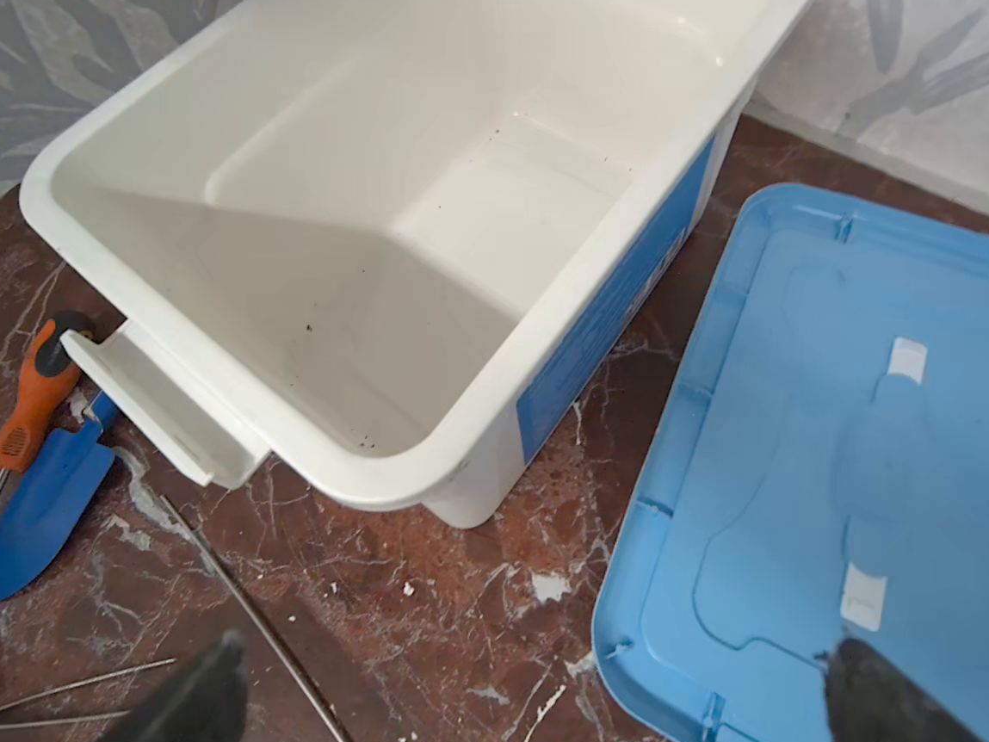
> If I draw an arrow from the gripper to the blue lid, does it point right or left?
Right.
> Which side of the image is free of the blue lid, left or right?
Left.
